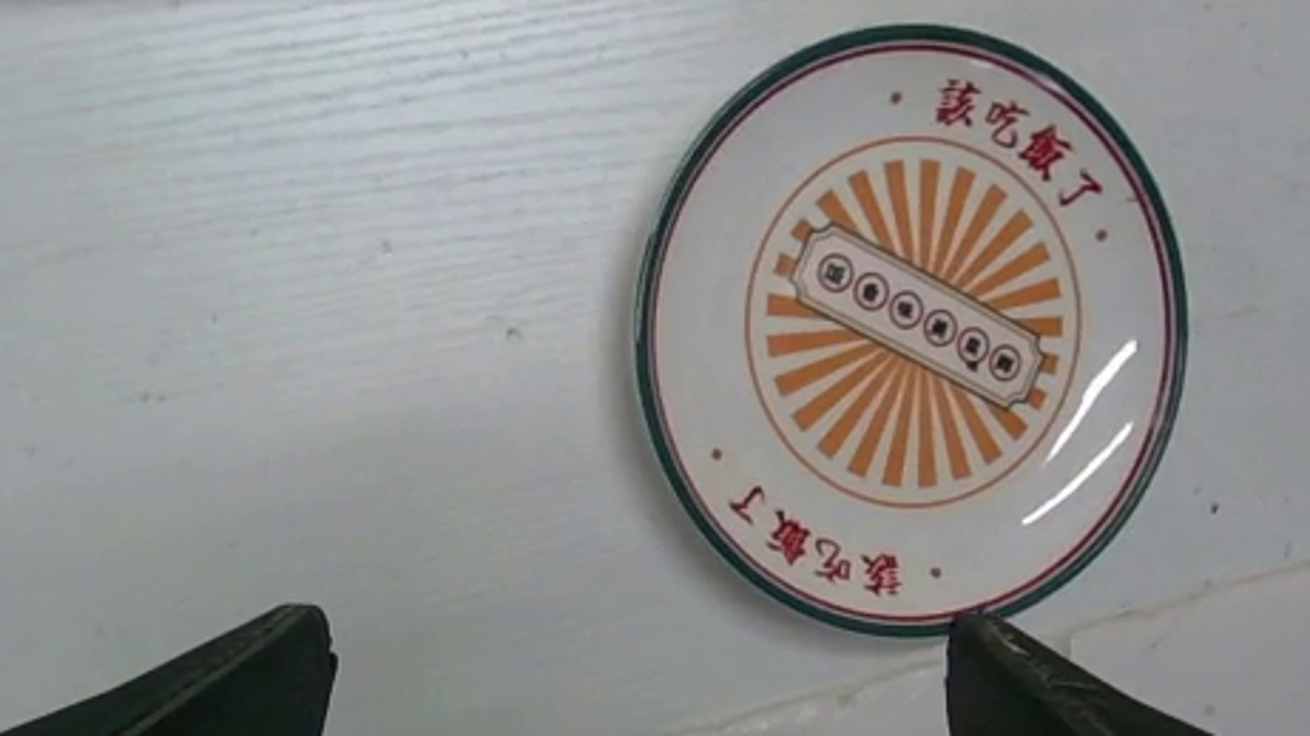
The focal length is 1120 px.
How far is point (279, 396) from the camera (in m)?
0.31
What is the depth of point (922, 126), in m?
0.34
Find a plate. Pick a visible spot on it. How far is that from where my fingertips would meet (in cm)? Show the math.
Where the fingertips would meet: pixel (631, 636), depth ≈ 14.9 cm
Plate: pixel (910, 299), depth ≈ 35.0 cm
Forward = object depth - fingertip depth = 35.0 - 14.9 = 20.1 cm
Right of the fingertips ≈ 8.0 cm
Down from the fingertips ≈ -8.3 cm
Total distance = √(forward² + right² + down²) = √(20.1² + 8.0² + (-8.3)²) = 23.2 cm
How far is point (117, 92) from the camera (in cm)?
29.0
